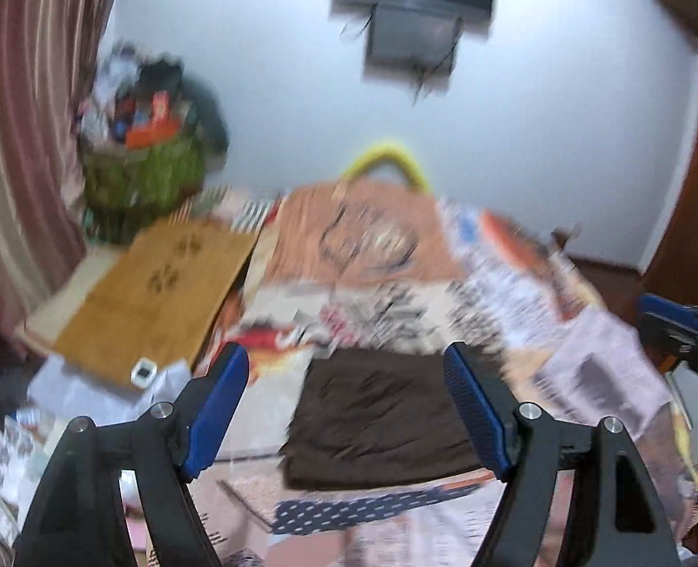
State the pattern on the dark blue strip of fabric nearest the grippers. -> small white dots
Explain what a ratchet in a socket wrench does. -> It lets the handle swing back freely while turning the fastener in only one direction.
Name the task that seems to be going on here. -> folding a cloth or garment
From the camera's viewpoint, is the spot at column 278, row 160 closer in than the dark brown cloth garment at column 381, row 417? -> no
From where the camera sits, does the spot at column 214, row 158 lie nearer than the spot at column 265, row 27? -> no
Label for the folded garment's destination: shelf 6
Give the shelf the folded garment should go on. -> shelf 6
Compute the depth of the printed bedspread at column 576, row 345 in camera coordinates. -> about 44 centimeters
what is distance of the spot at column 394, row 137 to the camera -> about 144 centimeters
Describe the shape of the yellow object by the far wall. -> It is curved like an arch.
